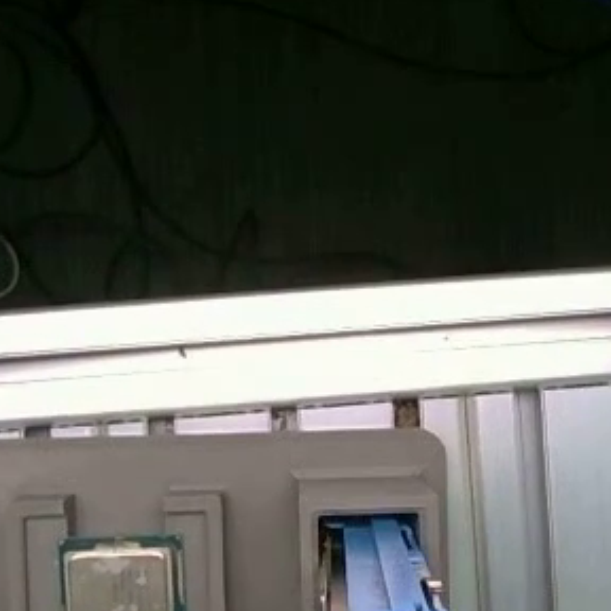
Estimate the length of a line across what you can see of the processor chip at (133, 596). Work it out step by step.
Real span ≈ 3.5 cm
Opposite edges: (65, 601), (181, 594)
Apparent span = sqrt((181 - 65)^2 + (601 - 594)^2) = 116 px
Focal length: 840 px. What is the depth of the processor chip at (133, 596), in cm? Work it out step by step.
Distance = focal length * real span / apparent span = 840 * 3.5 / 116 = 25.3 cm
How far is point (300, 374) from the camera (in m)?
0.274
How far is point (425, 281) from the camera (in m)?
0.275
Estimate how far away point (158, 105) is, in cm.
108.0
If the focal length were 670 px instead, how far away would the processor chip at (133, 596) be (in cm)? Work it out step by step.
Distance = focal length * real span / apparent span = 670 * 3.5 / 116 = 20.2 cm
